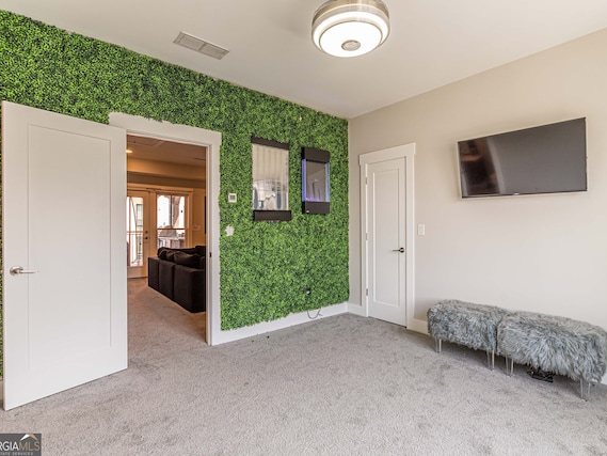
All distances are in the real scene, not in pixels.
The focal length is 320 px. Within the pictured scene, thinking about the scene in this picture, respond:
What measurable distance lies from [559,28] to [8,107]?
4260 millimetres

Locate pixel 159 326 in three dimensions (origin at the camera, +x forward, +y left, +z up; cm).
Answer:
(425, 188, -129)

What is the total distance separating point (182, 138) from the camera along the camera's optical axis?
10.9 ft

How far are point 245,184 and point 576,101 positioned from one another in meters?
3.32

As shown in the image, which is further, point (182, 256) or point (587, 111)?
point (182, 256)

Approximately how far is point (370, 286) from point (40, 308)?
367cm

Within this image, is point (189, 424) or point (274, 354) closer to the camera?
point (189, 424)

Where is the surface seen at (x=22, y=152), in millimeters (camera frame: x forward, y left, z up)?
(2390, 2034, 549)

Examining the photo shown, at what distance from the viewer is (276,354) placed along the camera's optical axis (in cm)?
330

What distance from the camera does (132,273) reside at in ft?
26.4

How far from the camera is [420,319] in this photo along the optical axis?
394cm

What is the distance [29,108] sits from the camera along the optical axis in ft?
7.90

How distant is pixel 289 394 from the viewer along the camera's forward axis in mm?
2495

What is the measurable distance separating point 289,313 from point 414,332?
160cm

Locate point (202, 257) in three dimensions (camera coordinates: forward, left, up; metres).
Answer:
(5.22, 1.63, -0.49)

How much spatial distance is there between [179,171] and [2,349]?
6131mm

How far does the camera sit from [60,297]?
8.45ft

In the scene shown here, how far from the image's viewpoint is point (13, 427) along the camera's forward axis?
2.13m

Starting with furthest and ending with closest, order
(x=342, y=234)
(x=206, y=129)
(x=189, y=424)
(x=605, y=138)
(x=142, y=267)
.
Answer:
1. (x=142, y=267)
2. (x=342, y=234)
3. (x=206, y=129)
4. (x=605, y=138)
5. (x=189, y=424)

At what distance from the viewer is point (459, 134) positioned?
355cm

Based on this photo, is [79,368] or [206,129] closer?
[79,368]

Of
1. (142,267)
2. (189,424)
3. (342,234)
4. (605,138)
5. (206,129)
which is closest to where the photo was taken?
(189,424)

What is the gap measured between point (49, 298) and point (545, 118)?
451 cm
